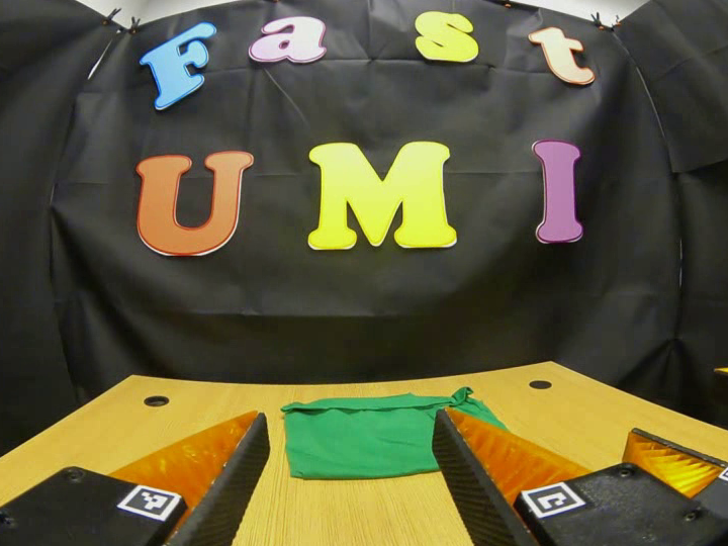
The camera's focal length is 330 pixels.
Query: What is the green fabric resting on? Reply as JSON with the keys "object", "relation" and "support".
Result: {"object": "green fabric", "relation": "on", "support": "wooden table"}
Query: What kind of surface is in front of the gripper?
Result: It is a light-coloured wooden tabletop.
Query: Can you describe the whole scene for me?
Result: A piece of green fabric lies on a light wooden table, with a black cloth backdrop hanging behind it. Large colourful letters on the backdrop spell "Fast UMI". In the foreground are the gripper's dark-edged orange fingers, with black-and-white square markers beside them.
Query: How much distance separates the camera from the point at (369, 434) (mm)? No need to be exact.
Result: Estimated at 450 mm.
